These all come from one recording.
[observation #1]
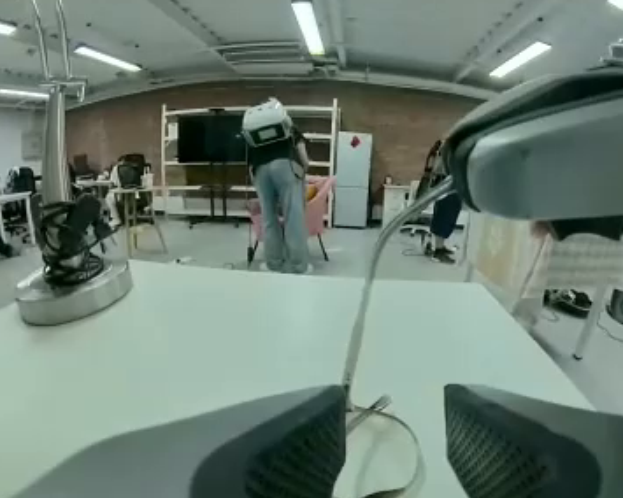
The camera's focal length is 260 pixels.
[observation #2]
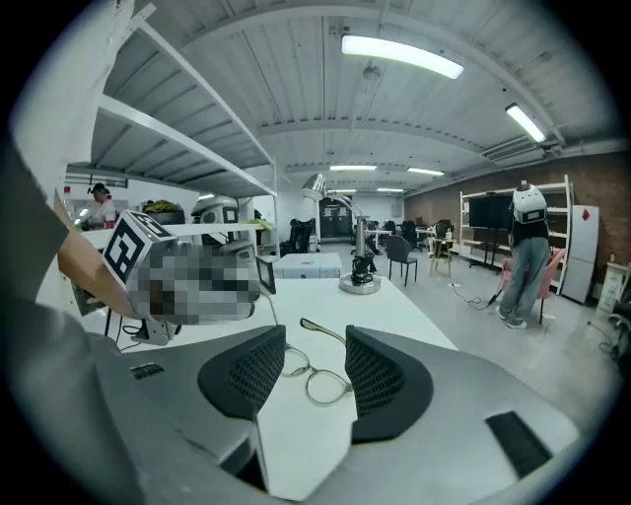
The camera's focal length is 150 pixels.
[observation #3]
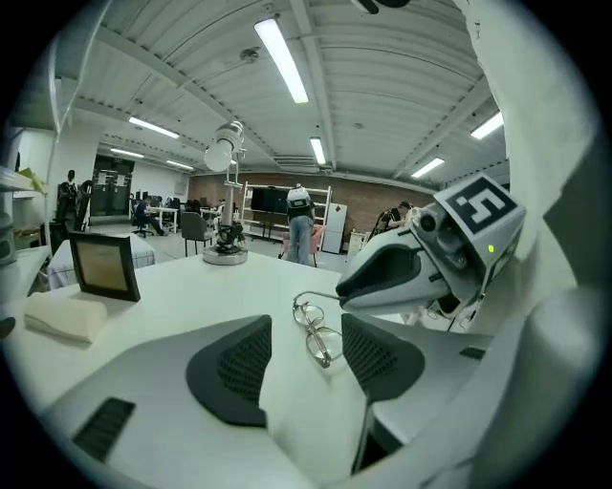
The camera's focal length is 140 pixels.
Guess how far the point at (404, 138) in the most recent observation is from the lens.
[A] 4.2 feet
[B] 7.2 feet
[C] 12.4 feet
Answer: B
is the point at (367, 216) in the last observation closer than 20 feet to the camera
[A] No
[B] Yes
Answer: B
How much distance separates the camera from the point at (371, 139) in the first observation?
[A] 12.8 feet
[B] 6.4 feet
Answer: A
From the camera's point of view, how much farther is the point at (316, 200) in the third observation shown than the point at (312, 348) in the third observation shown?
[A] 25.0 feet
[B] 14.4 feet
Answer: B
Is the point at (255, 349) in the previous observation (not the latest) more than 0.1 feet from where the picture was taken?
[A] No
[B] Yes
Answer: B
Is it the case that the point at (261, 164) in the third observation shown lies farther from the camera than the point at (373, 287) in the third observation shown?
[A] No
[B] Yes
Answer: B
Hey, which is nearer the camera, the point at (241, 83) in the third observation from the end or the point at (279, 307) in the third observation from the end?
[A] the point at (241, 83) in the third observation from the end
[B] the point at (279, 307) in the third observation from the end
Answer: B
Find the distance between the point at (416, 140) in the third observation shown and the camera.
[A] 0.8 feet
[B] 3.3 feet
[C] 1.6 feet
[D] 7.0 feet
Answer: D
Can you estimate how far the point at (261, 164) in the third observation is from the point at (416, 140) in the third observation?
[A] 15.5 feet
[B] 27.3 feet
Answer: A
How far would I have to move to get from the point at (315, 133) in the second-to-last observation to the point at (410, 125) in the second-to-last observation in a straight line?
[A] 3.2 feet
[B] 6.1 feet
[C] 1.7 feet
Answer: B
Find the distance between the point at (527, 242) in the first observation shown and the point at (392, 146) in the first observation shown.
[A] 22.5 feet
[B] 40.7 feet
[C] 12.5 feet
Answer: C
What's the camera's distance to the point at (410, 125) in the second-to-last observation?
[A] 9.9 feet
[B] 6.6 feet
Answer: B
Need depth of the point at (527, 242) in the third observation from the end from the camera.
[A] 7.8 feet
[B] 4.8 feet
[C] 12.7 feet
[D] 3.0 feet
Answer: D
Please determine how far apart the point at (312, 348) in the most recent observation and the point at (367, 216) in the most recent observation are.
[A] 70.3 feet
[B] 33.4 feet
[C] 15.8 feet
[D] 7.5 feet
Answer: C
